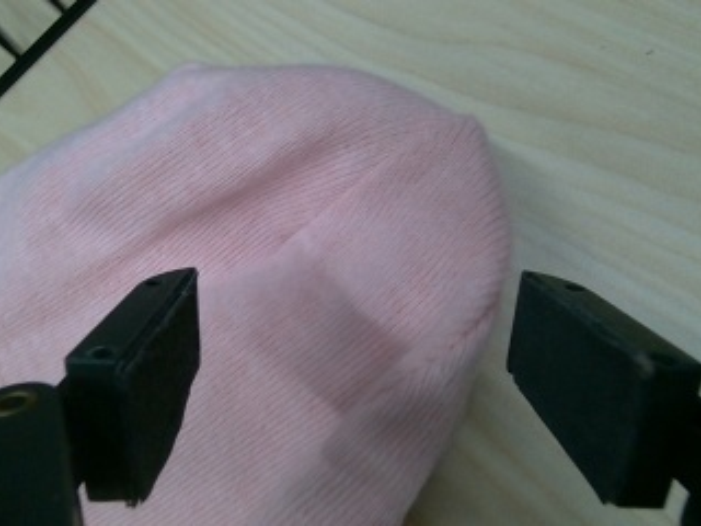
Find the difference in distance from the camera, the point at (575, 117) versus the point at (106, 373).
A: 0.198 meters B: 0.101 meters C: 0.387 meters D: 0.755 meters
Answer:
B
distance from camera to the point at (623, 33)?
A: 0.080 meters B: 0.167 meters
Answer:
B
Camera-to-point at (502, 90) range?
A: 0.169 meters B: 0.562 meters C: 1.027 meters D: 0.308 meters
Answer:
A
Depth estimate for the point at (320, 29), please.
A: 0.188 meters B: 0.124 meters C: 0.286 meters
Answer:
A
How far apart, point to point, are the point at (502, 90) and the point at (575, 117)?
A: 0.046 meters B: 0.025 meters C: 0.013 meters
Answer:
B
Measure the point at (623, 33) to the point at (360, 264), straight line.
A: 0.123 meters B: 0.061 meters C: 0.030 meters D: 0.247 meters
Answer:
A
